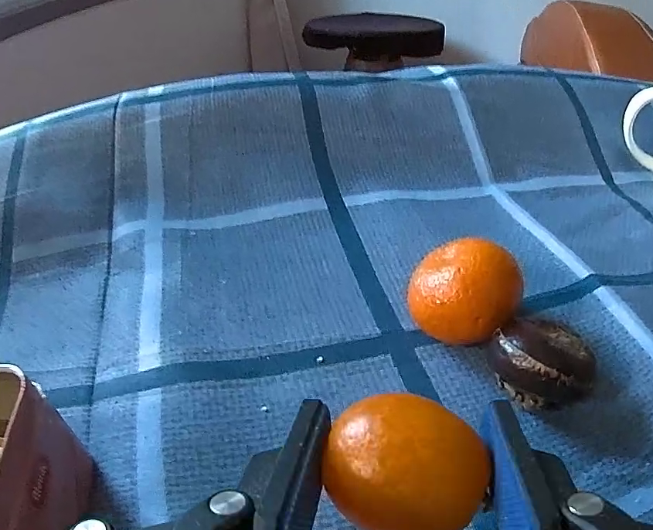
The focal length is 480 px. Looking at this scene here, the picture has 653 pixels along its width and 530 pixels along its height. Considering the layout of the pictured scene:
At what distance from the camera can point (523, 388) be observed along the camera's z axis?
0.501 ft

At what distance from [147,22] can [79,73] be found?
0.379 m

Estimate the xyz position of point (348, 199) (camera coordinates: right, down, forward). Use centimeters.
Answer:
(1.3, -3.8, 27.4)

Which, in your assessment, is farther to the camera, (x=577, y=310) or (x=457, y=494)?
(x=577, y=310)

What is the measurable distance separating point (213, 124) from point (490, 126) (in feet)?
0.610

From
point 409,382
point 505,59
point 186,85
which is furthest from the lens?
point 505,59

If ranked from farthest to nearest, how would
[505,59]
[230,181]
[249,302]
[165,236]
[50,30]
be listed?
[505,59] > [50,30] > [230,181] > [165,236] > [249,302]

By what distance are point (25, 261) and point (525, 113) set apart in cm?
34.7

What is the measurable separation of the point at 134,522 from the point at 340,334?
11.4 centimetres

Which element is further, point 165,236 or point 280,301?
point 165,236

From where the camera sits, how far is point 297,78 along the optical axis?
12.31 inches

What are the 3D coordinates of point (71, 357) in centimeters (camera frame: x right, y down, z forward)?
(-11.9, 4.0, 19.4)

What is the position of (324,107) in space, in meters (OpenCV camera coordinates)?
(-0.004, -0.103, 0.301)

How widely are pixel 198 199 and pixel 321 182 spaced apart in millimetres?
74

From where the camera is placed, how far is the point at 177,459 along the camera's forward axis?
151mm

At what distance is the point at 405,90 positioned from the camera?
1.026 ft

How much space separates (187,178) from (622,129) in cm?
32.9

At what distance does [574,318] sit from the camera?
0.193 meters

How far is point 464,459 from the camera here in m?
0.092

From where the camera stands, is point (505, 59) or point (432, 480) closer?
point (432, 480)

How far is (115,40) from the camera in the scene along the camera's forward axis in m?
1.352

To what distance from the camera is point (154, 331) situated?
200 millimetres

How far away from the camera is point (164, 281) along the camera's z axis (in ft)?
0.736
